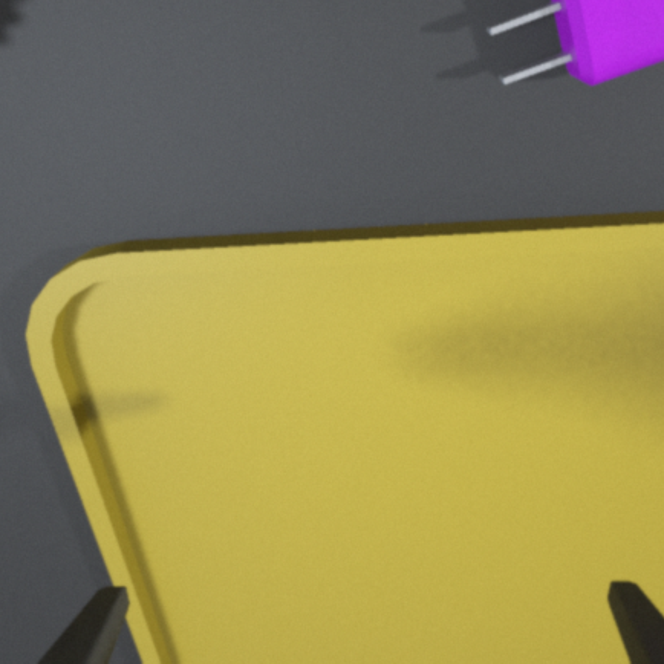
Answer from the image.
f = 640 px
How far left/right must the TCP travel to sit in line with the plug at x=649, y=0? Give it in millimetres. -> Right: 67mm.
How far must I translate sideways so my jaws align with the tray at x=471, y=432? Give it in millimetres. -> Right: 37mm.
What is the remaining forward travel for the fingers to reach the plug at x=649, y=0? Give it in millimetres. -> 69mm.
How far above or below the gripper's pointing line is the plug at x=649, y=0 in the wrist camera image? Give it in millimetres. -> Up: 113mm.
Would you say the surface at x=127, y=470 is less than 200mm from the gripper's fingertips? Yes or no? -> Yes.
Should the end effector go left or right so it's aligned with the surface at x=195, y=467? -> Left.
